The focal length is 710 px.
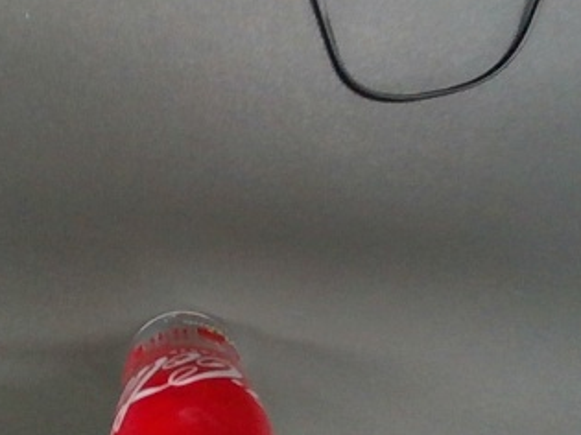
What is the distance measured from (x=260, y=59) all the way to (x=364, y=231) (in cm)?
9.0

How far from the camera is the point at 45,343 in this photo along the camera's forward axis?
30.6 cm

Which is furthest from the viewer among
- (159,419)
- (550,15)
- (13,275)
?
(550,15)

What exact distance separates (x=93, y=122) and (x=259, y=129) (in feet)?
0.24

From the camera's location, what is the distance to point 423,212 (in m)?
0.34

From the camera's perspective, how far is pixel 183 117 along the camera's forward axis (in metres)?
0.31

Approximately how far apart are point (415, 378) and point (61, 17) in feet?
0.75

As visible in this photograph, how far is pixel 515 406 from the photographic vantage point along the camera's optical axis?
1.146ft

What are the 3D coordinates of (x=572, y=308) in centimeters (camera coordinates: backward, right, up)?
(-35.3, 13.1, -4.4)

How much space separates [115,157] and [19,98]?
0.161 feet

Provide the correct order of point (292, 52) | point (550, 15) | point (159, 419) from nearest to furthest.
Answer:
1. point (159, 419)
2. point (292, 52)
3. point (550, 15)

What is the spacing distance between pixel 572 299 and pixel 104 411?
225mm

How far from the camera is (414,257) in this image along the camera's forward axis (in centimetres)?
33.7

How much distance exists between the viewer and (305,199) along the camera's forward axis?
0.33m

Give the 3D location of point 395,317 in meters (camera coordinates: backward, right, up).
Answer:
(-0.337, 0.048, -0.047)

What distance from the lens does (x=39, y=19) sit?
0.987 ft

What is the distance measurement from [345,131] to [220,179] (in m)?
0.06

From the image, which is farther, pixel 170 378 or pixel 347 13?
pixel 347 13

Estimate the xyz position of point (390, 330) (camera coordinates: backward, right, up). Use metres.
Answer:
(-0.336, 0.045, -0.053)

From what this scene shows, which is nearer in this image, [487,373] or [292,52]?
[292,52]

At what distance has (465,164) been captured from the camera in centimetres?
34.0

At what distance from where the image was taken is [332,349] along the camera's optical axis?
0.33 m
